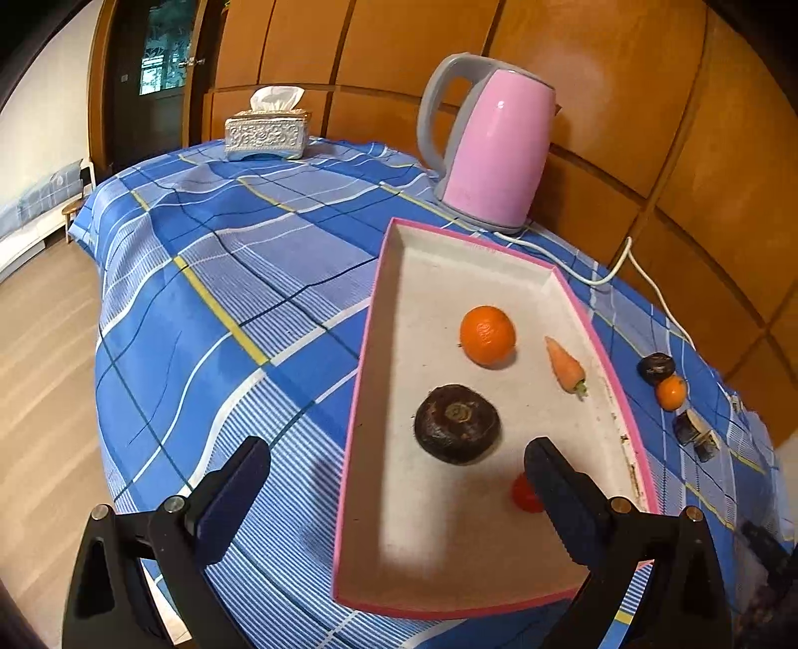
Which half of a non-mirrored copy of this photo contains the tissue box at (266, 131), right or left?
left
If someone said the pink kettle is farther from the camera than the dark round fruit at (457, 423), would they be right or wrong?
right
